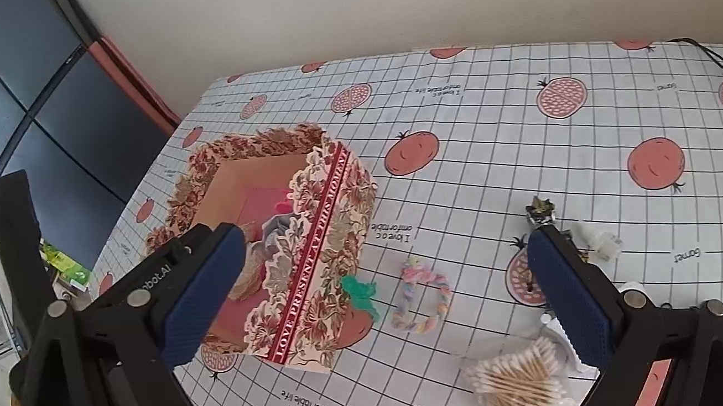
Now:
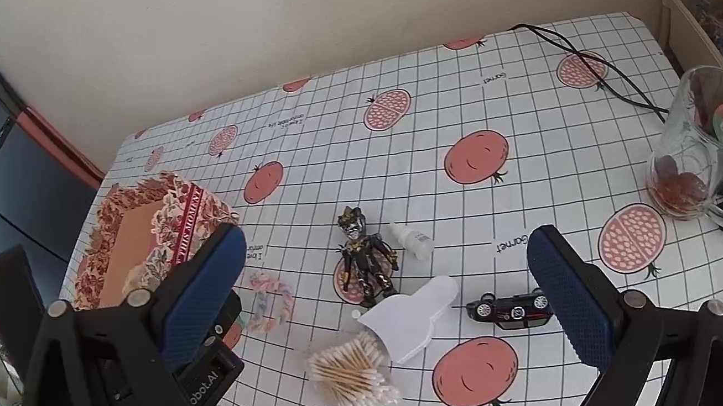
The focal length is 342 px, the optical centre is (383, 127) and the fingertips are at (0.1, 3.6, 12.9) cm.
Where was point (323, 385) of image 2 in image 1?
[491, 397]
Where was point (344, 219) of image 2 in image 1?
[538, 210]
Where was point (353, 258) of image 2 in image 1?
[557, 254]
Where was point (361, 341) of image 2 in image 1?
[540, 348]
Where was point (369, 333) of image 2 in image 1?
[550, 340]
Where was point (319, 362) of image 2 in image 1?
[490, 371]
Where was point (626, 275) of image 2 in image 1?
out of view
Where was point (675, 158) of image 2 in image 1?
out of view
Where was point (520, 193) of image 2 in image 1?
[695, 207]
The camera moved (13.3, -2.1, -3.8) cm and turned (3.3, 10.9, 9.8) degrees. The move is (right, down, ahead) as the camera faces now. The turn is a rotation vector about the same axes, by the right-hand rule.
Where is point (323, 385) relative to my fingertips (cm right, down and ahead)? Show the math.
Same point in image 1: (491, 397)
Lens distortion: too large to triangulate
Depth ~ 23.3 cm
Right of the camera ~ -5.3 cm
Down from the camera ~ 22.7 cm
Offset = (right, down, depth) - fingertips = (-5.3, 22.7, 23.3) - (0.1, 3.6, 12.9) = (-5.4, 19.1, 10.4) cm
Would the fingertips close on that exact spot? no
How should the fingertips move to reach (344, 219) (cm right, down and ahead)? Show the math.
Same point in image 1: (538, 210)
Lens distortion: too large to triangulate
Depth ~ 32.5 cm
Right of the camera ~ -3.9 cm
Down from the camera ~ 9.0 cm
Offset = (right, down, depth) - fingertips = (-3.9, 9.0, 32.5) - (0.1, 3.6, 12.9) = (-4.0, 5.4, 19.6) cm
Would the fingertips close on that exact spot? no
